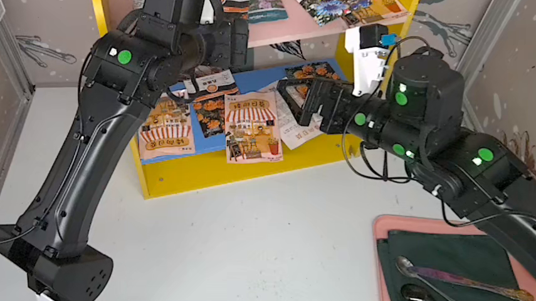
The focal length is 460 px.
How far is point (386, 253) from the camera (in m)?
0.909
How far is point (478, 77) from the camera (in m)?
1.212
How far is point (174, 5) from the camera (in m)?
0.496
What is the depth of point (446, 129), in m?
0.497
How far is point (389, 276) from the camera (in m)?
0.883
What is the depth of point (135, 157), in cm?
89.8
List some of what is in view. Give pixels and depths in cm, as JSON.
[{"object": "colourful handled spoon", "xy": [405, 265], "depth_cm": 89.2}]
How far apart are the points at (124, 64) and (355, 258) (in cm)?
66.3
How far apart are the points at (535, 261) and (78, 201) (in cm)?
45.4
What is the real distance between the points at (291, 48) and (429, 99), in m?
0.771
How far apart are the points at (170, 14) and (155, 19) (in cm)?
2.1
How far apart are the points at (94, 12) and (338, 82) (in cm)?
35.0
